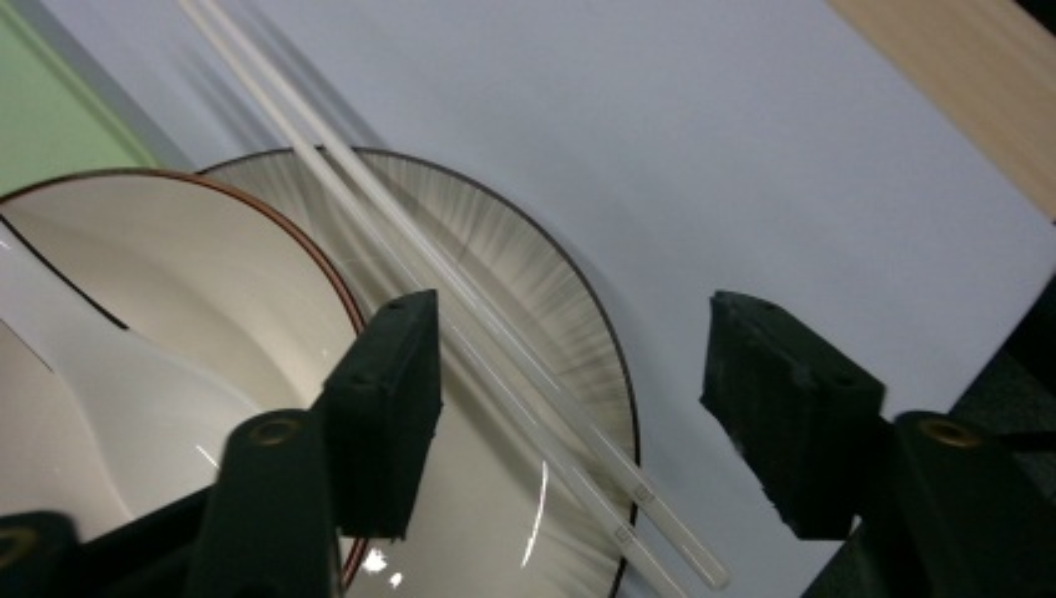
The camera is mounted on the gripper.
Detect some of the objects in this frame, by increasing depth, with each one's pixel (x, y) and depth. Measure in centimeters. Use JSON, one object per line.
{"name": "white spoon", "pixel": [160, 422], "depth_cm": 14.2}
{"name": "white plate", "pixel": [205, 272], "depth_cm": 15.1}
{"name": "white plate", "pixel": [489, 517], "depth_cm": 17.0}

